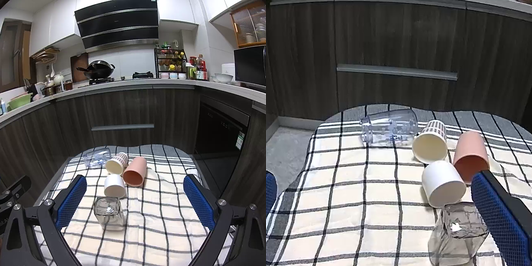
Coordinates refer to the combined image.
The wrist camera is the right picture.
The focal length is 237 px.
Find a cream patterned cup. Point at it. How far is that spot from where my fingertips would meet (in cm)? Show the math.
Where the fingertips would meet: pixel (373, 167), depth ≈ 13.1 cm
Cream patterned cup: pixel (430, 142), depth ≈ 46.9 cm
Ahead = object depth - fingertip depth = 46.9 - 13.1 = 33.8 cm
Right of the fingertips ≈ 11.7 cm
Down from the fingertips ≈ 4.1 cm
Distance = sqrt(ahead^2 + right^2 + down^2) = sqrt(33.8^2 + 11.7^2 + 4.1^2) = 36.0 cm
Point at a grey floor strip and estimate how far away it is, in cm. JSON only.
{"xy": [277, 152], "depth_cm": 122.1}
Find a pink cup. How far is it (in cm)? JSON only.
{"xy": [471, 157], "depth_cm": 43.2}
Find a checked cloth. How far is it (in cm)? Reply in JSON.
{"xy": [361, 229], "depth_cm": 34.3}
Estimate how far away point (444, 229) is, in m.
0.25
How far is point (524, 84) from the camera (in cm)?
104.9
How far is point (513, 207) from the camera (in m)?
0.07
